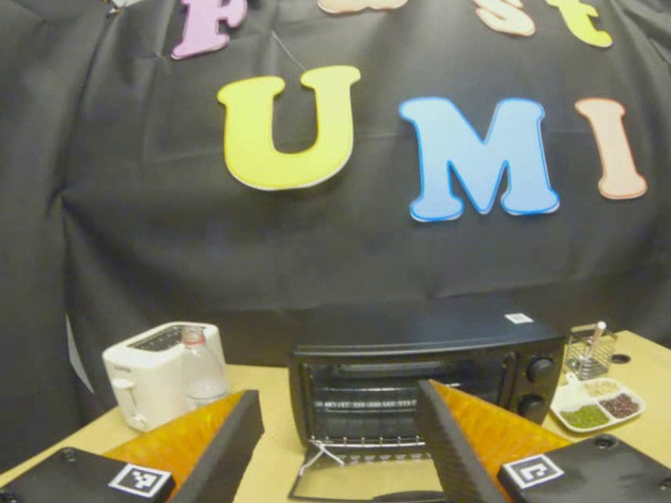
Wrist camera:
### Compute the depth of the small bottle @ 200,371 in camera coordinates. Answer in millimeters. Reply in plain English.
It's roughly 439 millimetres from the lens.

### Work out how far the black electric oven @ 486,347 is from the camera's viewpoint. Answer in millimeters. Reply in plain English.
About 369 millimetres.

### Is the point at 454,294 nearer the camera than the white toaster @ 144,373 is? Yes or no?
No

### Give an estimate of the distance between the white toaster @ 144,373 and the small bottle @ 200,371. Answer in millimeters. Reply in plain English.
~98 millimetres

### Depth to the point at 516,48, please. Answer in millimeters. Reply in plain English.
Estimated at 712 millimetres.

